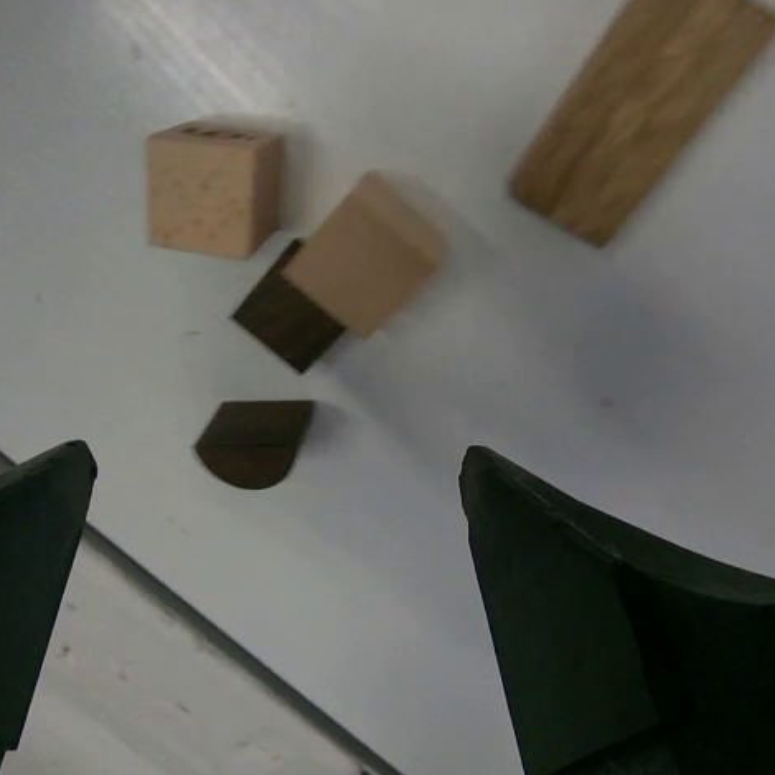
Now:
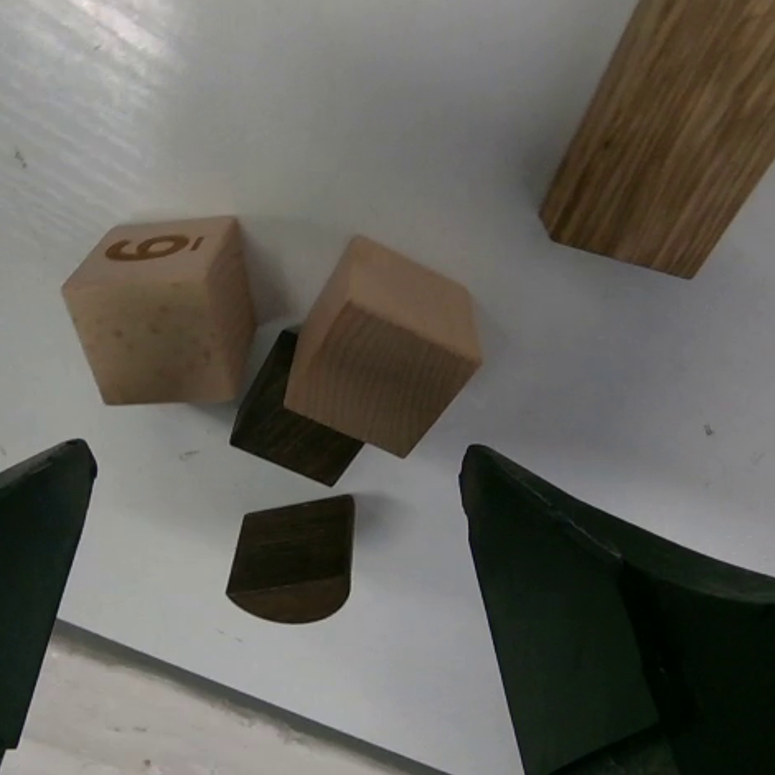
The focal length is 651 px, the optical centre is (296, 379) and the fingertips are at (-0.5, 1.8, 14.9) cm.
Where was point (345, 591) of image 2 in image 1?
[290, 462]
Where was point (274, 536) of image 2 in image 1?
[242, 416]
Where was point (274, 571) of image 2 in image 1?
[237, 437]
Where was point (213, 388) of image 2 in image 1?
[236, 244]
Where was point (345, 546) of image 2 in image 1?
[299, 431]
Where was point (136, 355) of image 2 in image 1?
[185, 205]
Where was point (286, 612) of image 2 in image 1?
[238, 474]
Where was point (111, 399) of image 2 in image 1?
[154, 240]
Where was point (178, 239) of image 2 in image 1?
[237, 134]
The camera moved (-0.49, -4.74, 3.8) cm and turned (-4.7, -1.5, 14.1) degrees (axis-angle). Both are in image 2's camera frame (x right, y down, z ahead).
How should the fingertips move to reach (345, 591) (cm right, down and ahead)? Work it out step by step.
In image 1: (290, 462)
Lens distortion: small
Corrected for the turn = (290, 462) rotated by (4.7, 1.5, -14.1) degrees = (321, 406)
Shift in y = 406 − 591 = -185 px
Pixels from centre = 406 − 379 = 27 px
Depth = (focal length × move down − pixels from centre × move ahead) ÷ shift = (651 × (-4.74) − 27 × 3.8) ÷ (-185) = (-3085.74 − 102.6) ÷ (-185) = -3188.34 ÷ (-185) = 17.2 cm
Right of the camera = (x − centre x) × depth ÷ focal length = (345 − 296) × 17.2 ÷ 651 = 1.3 cm
Down from the camera = (y − centre y) × depth ÷ focal length = (591 − 379) × 17.2 ÷ 651 = 5.6 cm
Offset = (right, down, depth) − fingertips = (1.3, 5.6, 17.2) − (-0.5, 1.8, 14.9) = (1.8, 3.8, 2.3) cm
Would closing now pinch that exact spot? no
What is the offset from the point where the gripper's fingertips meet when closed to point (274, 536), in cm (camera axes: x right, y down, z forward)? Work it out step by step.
In image 1: (242, 416)
Lens distortion: small
Corrected for the turn = (242, 416) rotated by (4.7, 1.5, -14.1) degrees = (263, 373)
Shift in y = 373 − 536 = -163 px
Pixels from centre = 373 − 379 = -6 px
Depth = (focal length × move down − pixels from centre × move ahead) ÷ shift = (651 × (-4.74) − (-6) × 3.8) ÷ (-163) = (-3085.74 − (-22.8)) ÷ (-163) = -3062.94 ÷ (-163) = 18.8 cm
Right of the camera = (x − centre x) × depth ÷ focal length = (274 − 296) × 18.8 ÷ 651 = -0.6 cm
Down from the camera = (y − centre y) × depth ÷ focal length = (536 − 379) × 18.8 ÷ 651 = 4.5 cm
Offset = (right, down, depth) − fingertips = (-0.6, 4.5, 18.8) − (-0.5, 1.8, 14.9) = (-0.1, 2.7, 3.9) cm
Would closing now pinch that exact spot? no
